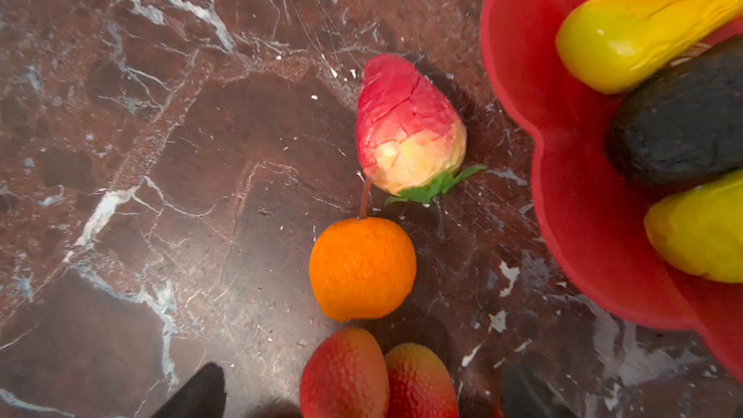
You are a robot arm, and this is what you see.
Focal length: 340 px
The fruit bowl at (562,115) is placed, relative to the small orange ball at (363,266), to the right in this shot.
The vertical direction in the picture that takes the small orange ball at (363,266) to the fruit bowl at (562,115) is up.
